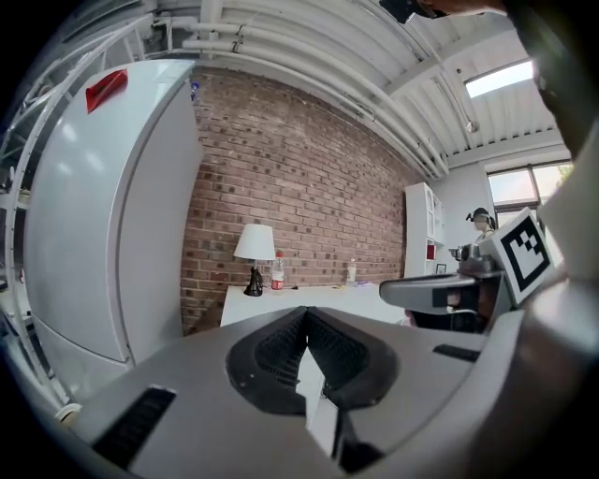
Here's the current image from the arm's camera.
Q1. Not the pixel distance, the real one: how far is the spot at pixel (194, 186) from the desk near (318, 297) in cm? Tell me briefly.
A1. Around 97.7 centimeters.

Q2. How big is the depth gap between the spot at pixel (380, 258) and the desk near (318, 297) in cm? Tell me briefly.
A2. Something like 59.0 centimeters.

Q3. Could you work out the distance between the spot at pixel (398, 302) and the spot at pixel (371, 115) in cm? Tell me briefly.
A3. 191.3 centimeters

Q4. For this image, determine the depth of the spot at pixel (188, 272). In cm, please. Tell me briefly.
A4. I'd estimate 67.5 centimeters.

